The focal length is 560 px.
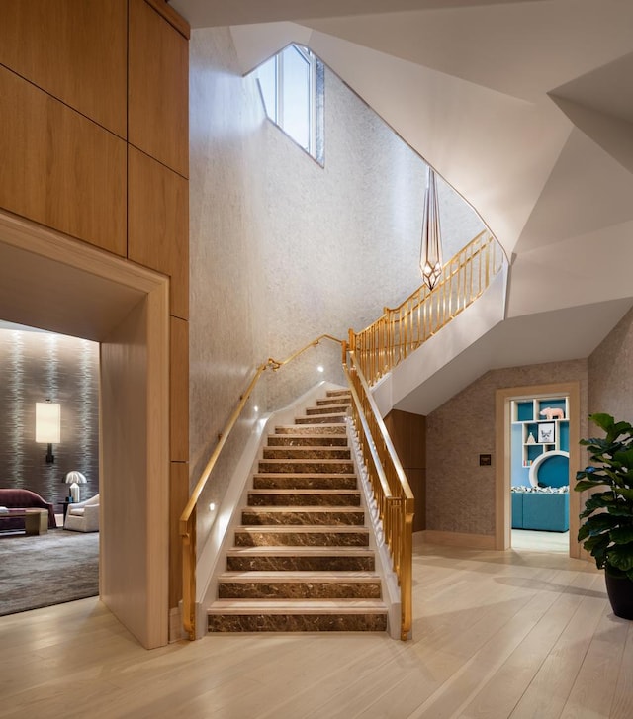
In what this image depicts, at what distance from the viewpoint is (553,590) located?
207 inches

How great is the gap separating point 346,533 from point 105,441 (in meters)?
2.19

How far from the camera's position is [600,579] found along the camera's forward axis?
18.9ft

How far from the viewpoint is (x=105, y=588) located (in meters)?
4.68

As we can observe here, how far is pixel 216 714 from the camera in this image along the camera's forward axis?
274 centimetres

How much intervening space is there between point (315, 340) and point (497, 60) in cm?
551

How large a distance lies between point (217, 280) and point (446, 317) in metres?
4.29

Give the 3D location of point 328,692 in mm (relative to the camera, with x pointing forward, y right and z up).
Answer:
(2975, 66, -1779)

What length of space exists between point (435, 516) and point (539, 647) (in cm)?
441

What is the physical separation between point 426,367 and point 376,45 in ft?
13.7

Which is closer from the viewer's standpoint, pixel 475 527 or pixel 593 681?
pixel 593 681

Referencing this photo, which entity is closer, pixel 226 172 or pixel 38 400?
pixel 226 172

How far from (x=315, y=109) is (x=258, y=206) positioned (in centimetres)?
388

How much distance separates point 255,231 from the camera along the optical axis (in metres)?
6.87

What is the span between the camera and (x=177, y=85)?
12.7 ft

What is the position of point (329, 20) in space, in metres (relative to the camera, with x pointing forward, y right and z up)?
(3.80, 0.09, 2.31)

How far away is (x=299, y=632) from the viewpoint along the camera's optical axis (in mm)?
3904

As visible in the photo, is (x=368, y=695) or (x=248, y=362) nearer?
(x=368, y=695)

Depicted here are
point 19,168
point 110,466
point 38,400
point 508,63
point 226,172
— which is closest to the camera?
point 19,168

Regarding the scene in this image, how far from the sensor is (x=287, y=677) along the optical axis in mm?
3150

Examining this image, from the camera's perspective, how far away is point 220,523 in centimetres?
489

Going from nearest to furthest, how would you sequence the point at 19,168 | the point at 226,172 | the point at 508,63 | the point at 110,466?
the point at 19,168 < the point at 508,63 < the point at 110,466 < the point at 226,172

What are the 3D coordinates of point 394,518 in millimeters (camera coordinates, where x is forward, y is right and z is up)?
(4293, 598, -1226)
